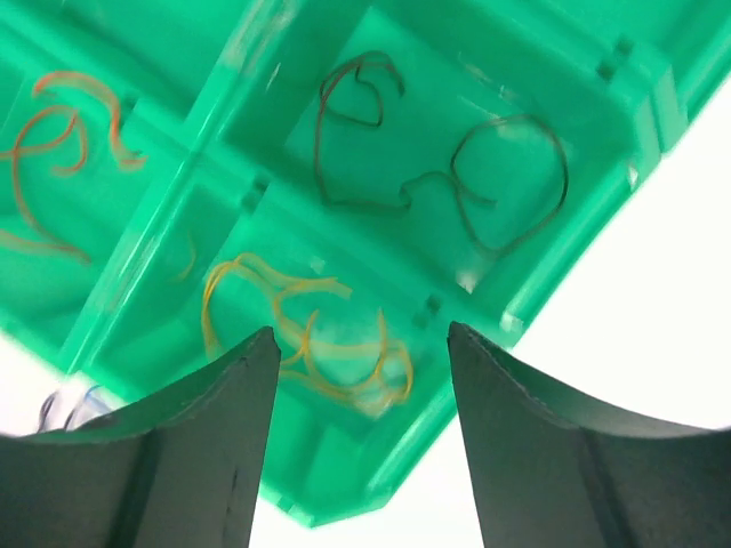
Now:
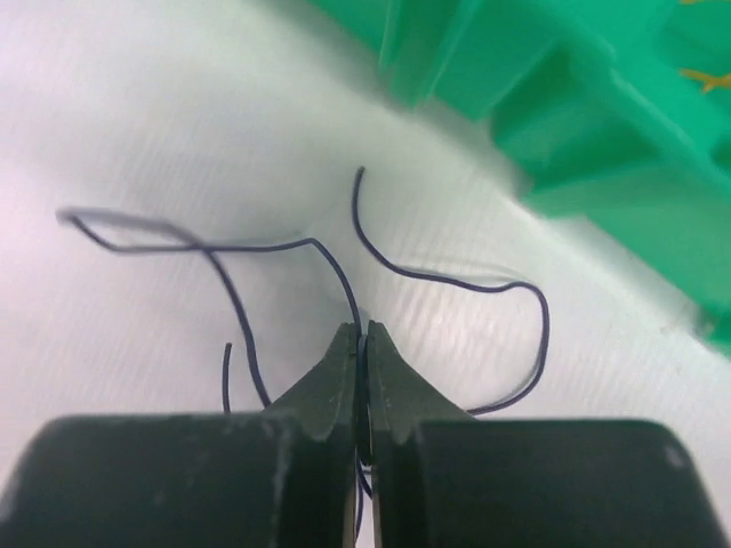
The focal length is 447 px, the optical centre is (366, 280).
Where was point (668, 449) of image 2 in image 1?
on the gripper
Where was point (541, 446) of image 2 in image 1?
on the gripper
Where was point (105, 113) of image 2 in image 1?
out of view
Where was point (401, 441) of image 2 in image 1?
on the gripper
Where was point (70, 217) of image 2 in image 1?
out of view
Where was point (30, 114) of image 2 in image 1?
out of view
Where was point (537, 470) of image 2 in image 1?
on the gripper
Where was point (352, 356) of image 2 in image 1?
on the gripper
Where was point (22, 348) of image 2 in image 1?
out of view
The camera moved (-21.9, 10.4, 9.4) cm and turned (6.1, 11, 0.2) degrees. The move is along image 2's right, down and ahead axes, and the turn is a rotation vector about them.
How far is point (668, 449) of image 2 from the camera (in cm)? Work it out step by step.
Same point in image 1: it moves with the camera, so can't triangulate
Depth by eye ≈ 3.2 cm
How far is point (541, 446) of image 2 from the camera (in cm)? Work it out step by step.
Same point in image 1: it moves with the camera, so can't triangulate
Depth by eye ≈ 3.2 cm
